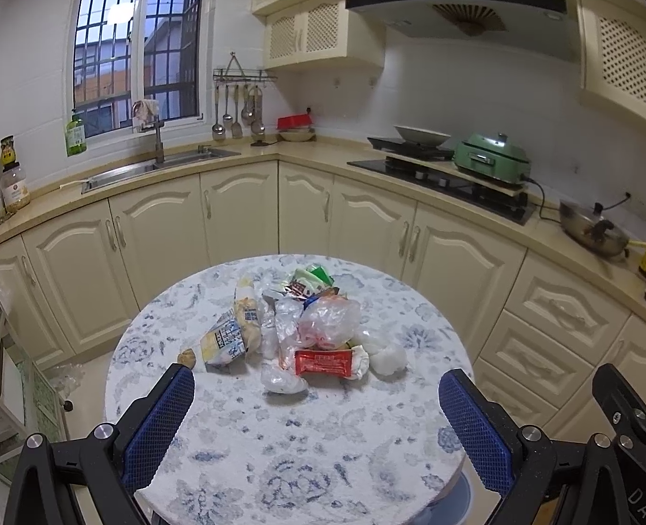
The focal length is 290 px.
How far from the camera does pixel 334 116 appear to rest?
1.783 metres

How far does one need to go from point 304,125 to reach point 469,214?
1430mm

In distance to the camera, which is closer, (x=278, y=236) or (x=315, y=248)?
(x=315, y=248)

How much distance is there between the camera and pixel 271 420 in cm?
32.3

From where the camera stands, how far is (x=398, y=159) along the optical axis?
115.8 centimetres

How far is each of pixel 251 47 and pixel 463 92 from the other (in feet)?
4.451

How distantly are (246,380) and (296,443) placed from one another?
4.57 inches

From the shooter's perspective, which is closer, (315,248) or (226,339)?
(226,339)

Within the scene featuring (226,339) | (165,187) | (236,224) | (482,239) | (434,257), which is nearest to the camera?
(226,339)

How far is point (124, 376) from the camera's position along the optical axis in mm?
333

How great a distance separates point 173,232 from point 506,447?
1414 mm

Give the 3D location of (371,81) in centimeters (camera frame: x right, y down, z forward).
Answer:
(29.0, -107.9, 148.5)

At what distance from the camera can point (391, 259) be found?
1.138 meters

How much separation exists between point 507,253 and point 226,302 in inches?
31.18

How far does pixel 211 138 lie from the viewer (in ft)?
5.558

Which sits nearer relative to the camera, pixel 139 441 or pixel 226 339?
pixel 139 441

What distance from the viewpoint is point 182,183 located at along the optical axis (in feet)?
3.857

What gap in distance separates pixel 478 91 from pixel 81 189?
189.4 cm

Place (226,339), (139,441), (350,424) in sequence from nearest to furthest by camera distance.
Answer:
(139,441), (350,424), (226,339)

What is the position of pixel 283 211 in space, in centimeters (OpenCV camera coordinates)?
(-21.5, -28.0, 157.8)

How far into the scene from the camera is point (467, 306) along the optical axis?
3.067ft

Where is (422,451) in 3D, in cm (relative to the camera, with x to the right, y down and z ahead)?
(12.6, 23.1, 29.3)

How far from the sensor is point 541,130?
3.029 feet
